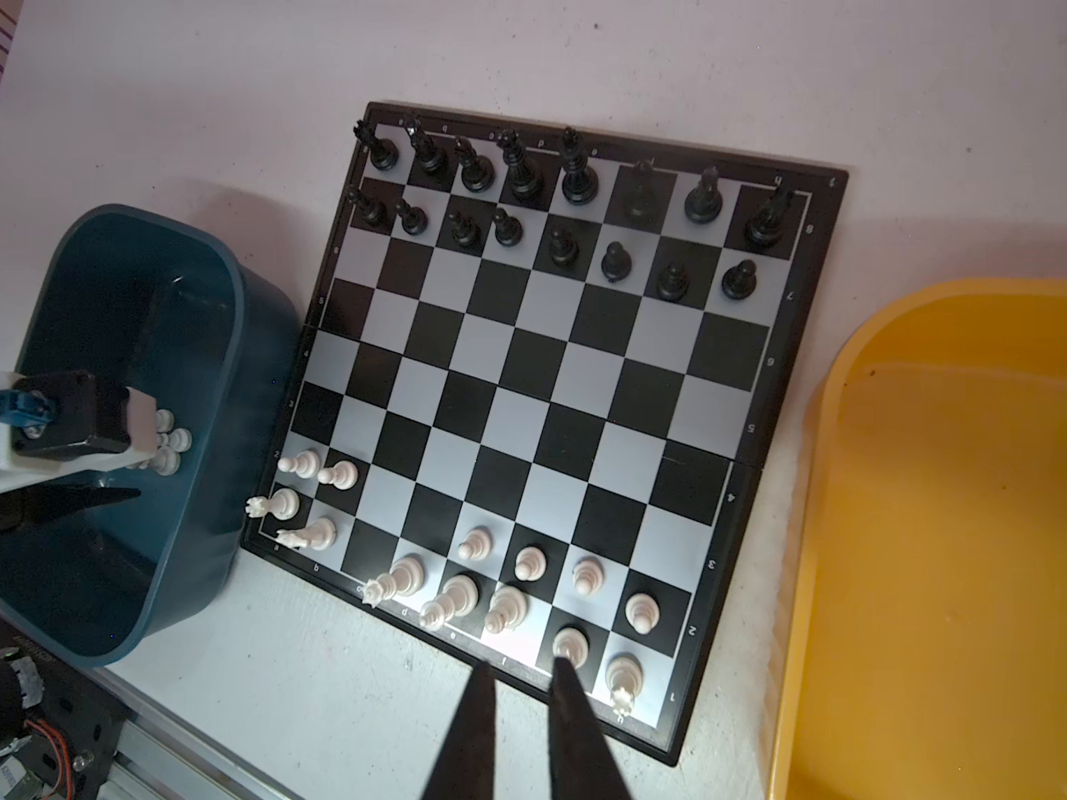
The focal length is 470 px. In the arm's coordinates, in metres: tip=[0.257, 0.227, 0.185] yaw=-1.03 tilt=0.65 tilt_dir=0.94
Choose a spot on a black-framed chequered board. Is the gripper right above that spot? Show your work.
Black-framed chequered board: pixel (543, 406)
Where the gripper would land: (594, 558)
Error right in the picture ≈ -0.026 m
Error up in the picture ≈ 0.075 m
Picture right, in the arm's axes = (cos(yaw), sin(yaw)) = (cos(-1.03), sin(-1.03)) = (0.515, -0.857)
Picture up, in the arm's axes = (-sin(yaw), cos(yaw)) = (0.857, 0.515)
Move = error right * picture right + error up * picture up = -0.026 * (0.515, -0.857) + 0.075 * (0.857, 0.515) = (0.051, 0.061) m
New position = tip + move = (0.257, 0.227) + (0.051, 0.061) = (0.308, 0.288) m
Length of the move = sqrt(0.051^2 + 0.061^2) = 0.080 m
Lined up (within 0.02 m)? 0.080 >= 0.02, so no
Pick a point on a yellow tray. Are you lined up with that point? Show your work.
Yellow tray: pixel (995, 630)
Where the gripper would land: (594, 558)
Error right in the picture ≈ 0.175 m
Error up in the picture ≈ -0.025 m
Picture right, in the arm's axes = (cos(yaw), sin(yaw)) = (cos(-1.03), sin(-1.03)) = (0.515, -0.857)
Picture up, in the arm's axes = (-sin(yaw), cos(yaw)) = (0.857, 0.515)
Move = error right * picture right + error up * picture up = 0.175 * (0.515, -0.857) + (-0.025) * (0.857, 0.515) = (0.069, -0.163) m
New position = tip + move = (0.257, 0.227) + (0.069, -0.163) = (0.326, 0.064) m
Length of the move = sqrt(0.069^2 + (-0.163)^2) = 0.177 m
Lined up (within 0.02 m)? 0.177 >= 0.02, so no
